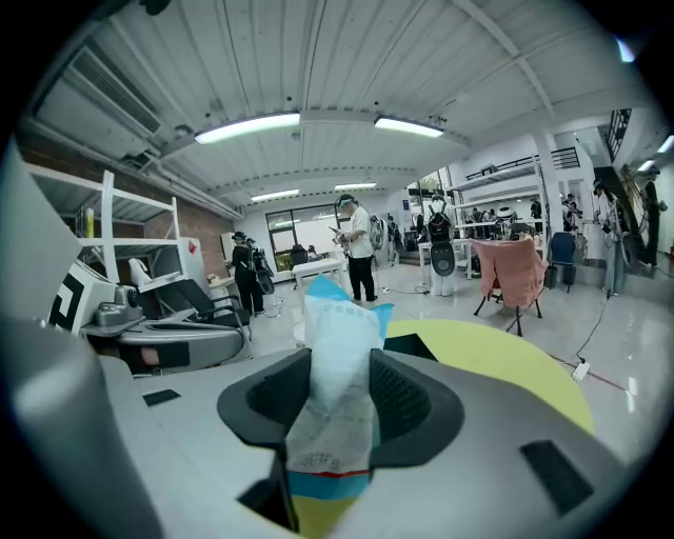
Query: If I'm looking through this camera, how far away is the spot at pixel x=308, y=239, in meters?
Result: 5.410 meters
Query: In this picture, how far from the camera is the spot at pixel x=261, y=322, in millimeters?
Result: 2533 millimeters
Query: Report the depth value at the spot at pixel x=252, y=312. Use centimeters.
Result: 298.6 centimeters
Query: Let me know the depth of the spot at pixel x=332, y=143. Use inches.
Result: 102.6 inches
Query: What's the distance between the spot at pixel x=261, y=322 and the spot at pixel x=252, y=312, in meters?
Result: 0.642 meters
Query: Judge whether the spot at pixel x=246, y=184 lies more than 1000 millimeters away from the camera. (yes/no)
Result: yes
